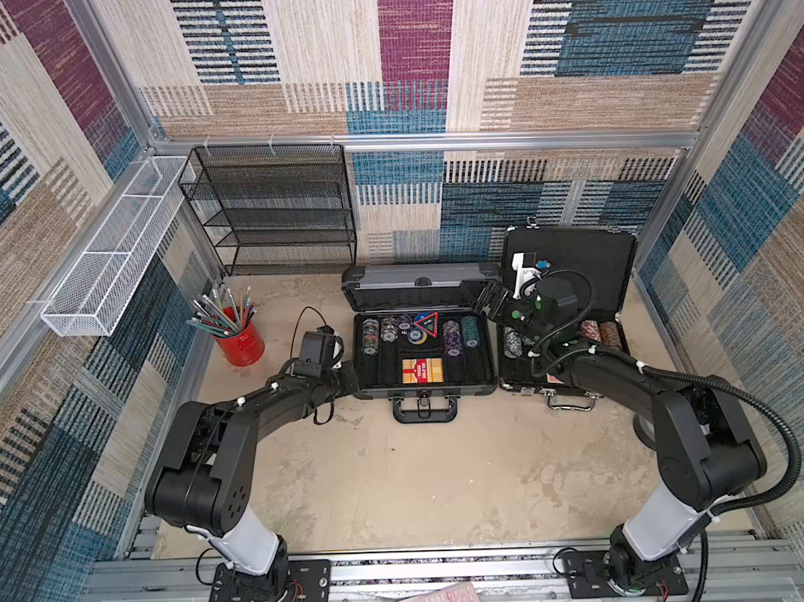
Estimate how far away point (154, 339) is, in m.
0.965
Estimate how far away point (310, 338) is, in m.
0.768
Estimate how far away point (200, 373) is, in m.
1.043
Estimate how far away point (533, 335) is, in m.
0.767
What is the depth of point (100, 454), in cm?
79.7
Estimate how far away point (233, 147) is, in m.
0.937
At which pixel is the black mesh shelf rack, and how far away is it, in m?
(267, 209), 1.121 m
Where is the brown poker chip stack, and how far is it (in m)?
(611, 343), 1.013 m
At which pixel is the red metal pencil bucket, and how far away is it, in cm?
(245, 347), 97.9 cm
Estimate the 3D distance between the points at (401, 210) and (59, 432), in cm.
83.0
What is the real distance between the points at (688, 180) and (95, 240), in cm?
123.6
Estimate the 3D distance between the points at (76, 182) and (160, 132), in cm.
25.6
